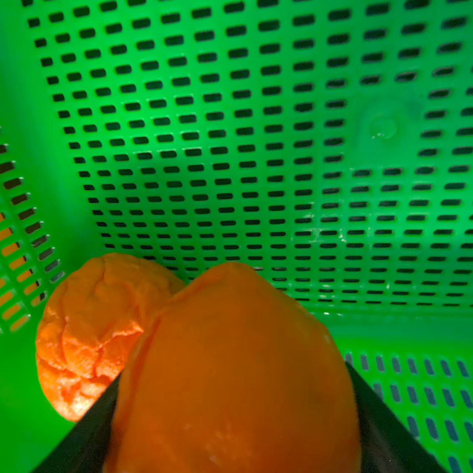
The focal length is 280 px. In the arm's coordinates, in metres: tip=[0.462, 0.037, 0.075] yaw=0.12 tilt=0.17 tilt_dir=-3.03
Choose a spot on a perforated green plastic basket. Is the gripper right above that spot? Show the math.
Perforated green plastic basket: at (304, 143)
Spot straight below the gripper: (252, 265)
Error right in the picture ≈ 0.022 m
Error up in the picture ≈ 0.064 m
Picture right, in the arm's axes = (cos(yaw), sin(yaw)) = (cos(0.12), sin(0.12)) = (0.993, 0.120)
Picture up, in the arm's axes = (-sin(yaw), cos(yaw)) = (-0.120, 0.993)
Move = error right · picture right + error up · picture up = 0.022 · (0.993, 0.120) + 0.064 · (-0.120, 0.993) = (0.014, 0.066) m
New position = tip + move = (0.462, 0.037) + (0.014, 0.066) = (0.476, 0.103) m
Distance to move = √(0.014² + 0.066²) = 0.067 m
Lined up (within 0.02 m)? 0.067 ≥ 0.02, so no
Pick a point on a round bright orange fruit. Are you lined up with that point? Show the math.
Round bright orange fruit: at (232, 380)
Spot straight below the gripper: (252, 265)
Error right in the picture ≈ 0.003 m
Error up in the picture ≈ 0.029 m (measured parallel to the ground, though from here the point appears below the landing spot)
Picture right, in the arm's axes = (cos(yaw), sin(yaw)) = (cos(0.12), sin(0.12)) = (0.993, 0.120)
Picture up, in the arm's axes = (-sin(yaw), cos(yaw)) = (-0.120, 0.993)
Move = error right · picture right + error up · picture up = 0.003 · (0.993, 0.120) + 0.029 · (-0.120, 0.993) = (-0.001, 0.029) m
New position = tip + move = (0.462, 0.037) + (-0.001, 0.029) = (0.461, 0.066) m
Distance to move = √((-0.001)² + 0.029²) = 0.029 m
Lined up (within 0.02 m)? 0.029 ≥ 0.02, so no
